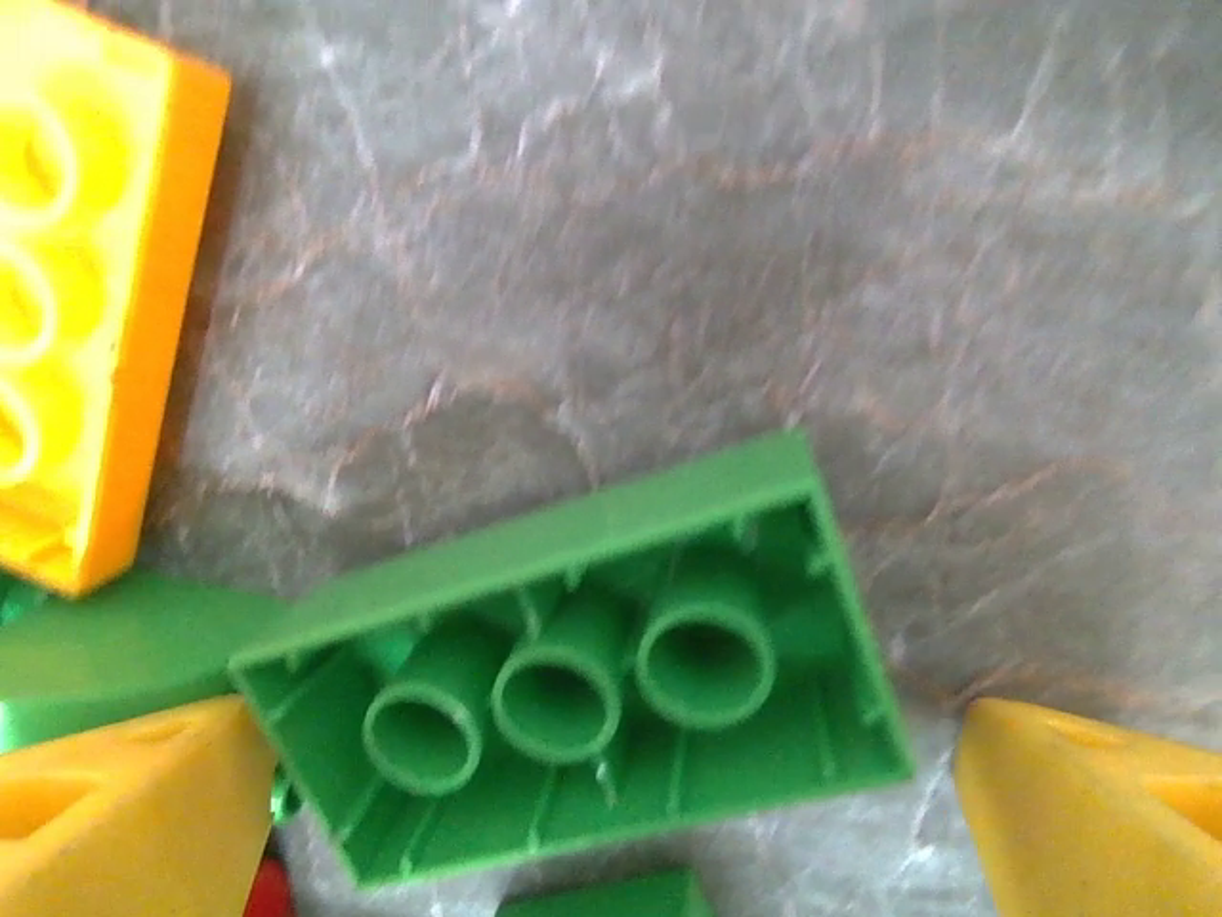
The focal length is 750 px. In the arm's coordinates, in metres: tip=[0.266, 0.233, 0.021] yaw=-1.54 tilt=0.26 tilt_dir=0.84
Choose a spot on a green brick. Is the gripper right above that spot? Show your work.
Green brick: pixel (545, 707)
Where the gripper would land: (621, 733)
Gap right in the picture ≈ -0.007 m
Gap up in the picture ≈ 0.009 m
Picture right, in the arm's axes = (cos(yaw), sin(yaw)) = (cos(-1.54), sin(-1.54)) = (0.031, -1.000)
Picture up, in the arm's axes = (-sin(yaw), cos(yaw)) = (1.000, 0.031)
Move = gap right × picture right + gap up × picture up = -0.007 × (0.031, -1.000) + 0.009 × (1.000, 0.031) = (0.009, 0.007) m
Goal = tip + move = (0.266, 0.233) + (0.009, 0.007) = (0.275, 0.240) m
Length of the move = √(0.009² + 0.007²) = 0.011 m
Lined up (within 0.02 m)? 0.011 < 0.02, so yes
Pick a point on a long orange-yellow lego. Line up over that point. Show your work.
Long orange-yellow lego: pixel (111, 119)
Where the gripper would land: (621, 733)
Gap right in the picture ≈ -0.053 m
Gap up in the picture ≈ 0.072 m
Picture right, in the arm's axes = (cos(yaw), sin(yaw)) = (cos(-1.54), sin(-1.54)) = (0.031, -1.000)
Picture up, in the arm's axes = (-sin(yaw), cos(yaw)) = (1.000, 0.031)
Move = gap right × picture right + gap up × picture up = -0.053 × (0.031, -1.000) + 0.072 × (1.000, 0.031) = (0.070, 0.055) m
Goal = tip + move = (0.266, 0.233) + (0.070, 0.055) = (0.336, 0.288) m
Length of the move = √(0.070² + 0.055²) = 0.089 m
Lined up already (within 0.02 m)? 0.089 ≥ 0.02, so no
